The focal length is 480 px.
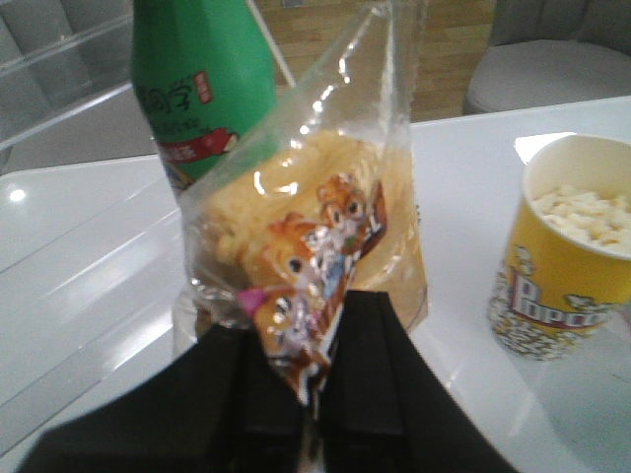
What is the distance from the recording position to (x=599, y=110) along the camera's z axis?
66.7 cm

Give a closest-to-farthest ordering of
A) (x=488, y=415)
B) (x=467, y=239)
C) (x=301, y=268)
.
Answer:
1. (x=301, y=268)
2. (x=488, y=415)
3. (x=467, y=239)

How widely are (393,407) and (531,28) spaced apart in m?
1.49

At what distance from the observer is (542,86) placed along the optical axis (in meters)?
1.21

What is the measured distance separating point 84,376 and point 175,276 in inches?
5.00

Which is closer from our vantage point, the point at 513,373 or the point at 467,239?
the point at 513,373

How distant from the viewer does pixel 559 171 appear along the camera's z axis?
37.7 cm

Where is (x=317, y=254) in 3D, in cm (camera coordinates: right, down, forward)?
(0.0, 0.8, 9.8)

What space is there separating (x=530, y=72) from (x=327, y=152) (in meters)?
1.31

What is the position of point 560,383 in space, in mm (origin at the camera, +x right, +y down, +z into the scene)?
(213, 147, 425)

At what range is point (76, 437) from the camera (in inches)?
2.57

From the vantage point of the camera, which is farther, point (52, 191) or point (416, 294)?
point (52, 191)

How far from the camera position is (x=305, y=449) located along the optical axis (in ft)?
0.28

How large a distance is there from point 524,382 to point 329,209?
0.40m

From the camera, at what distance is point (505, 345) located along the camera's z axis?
0.45m

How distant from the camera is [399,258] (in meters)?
0.15

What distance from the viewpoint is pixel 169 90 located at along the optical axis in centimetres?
20.3

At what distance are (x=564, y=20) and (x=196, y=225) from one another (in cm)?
148.1

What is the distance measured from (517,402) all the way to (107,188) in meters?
0.52

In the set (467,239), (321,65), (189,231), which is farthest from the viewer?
(467,239)

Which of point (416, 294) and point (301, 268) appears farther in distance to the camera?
point (416, 294)

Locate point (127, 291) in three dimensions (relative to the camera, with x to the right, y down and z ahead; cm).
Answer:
(-20.0, 8.1, 51.5)

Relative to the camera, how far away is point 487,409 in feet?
1.36
